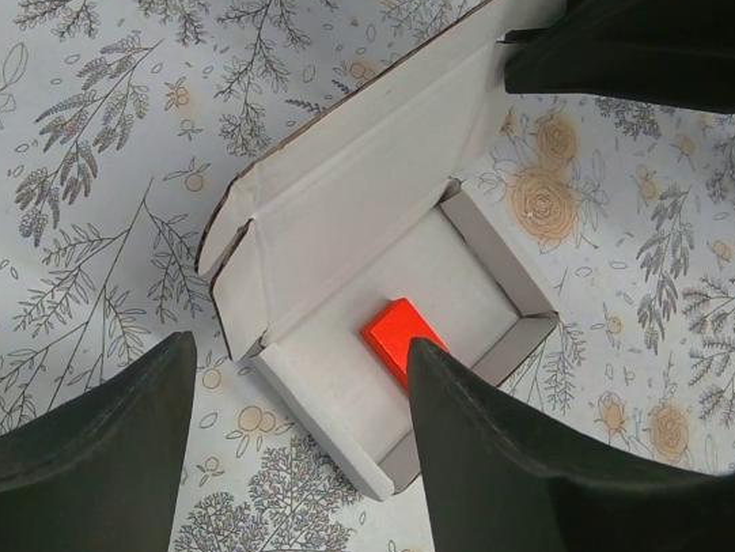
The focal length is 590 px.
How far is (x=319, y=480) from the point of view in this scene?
257 mm

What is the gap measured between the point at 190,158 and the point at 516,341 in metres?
0.182

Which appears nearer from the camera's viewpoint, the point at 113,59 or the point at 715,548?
the point at 715,548

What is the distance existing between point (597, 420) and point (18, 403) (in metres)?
0.278

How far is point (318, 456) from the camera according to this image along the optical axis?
0.259 meters

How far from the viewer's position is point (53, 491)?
0.209 ft

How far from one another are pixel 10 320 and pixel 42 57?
11.7cm

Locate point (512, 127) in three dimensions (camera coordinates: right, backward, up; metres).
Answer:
(0.080, -0.335, 0.083)

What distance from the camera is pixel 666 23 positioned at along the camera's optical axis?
194 millimetres

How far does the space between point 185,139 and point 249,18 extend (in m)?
0.074

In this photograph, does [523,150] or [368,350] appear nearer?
[368,350]

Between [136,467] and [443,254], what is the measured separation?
22.4 centimetres

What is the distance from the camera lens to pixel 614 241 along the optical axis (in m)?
0.347

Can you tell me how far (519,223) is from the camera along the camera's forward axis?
0.324m

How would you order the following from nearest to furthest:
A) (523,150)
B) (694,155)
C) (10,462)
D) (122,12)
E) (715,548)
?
(715,548) < (10,462) < (122,12) < (523,150) < (694,155)

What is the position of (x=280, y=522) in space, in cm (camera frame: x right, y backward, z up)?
(-3.7, -24.7, -10.5)

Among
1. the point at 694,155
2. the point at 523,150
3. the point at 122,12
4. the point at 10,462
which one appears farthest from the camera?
the point at 694,155

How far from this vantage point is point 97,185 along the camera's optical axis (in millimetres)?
244

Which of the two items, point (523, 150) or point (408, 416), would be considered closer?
point (408, 416)

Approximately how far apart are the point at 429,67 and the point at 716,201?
0.925 ft

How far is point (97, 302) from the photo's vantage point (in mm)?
235

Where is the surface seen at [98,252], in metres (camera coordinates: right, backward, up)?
(-0.115, -0.239, 0.010)

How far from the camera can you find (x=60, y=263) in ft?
0.762
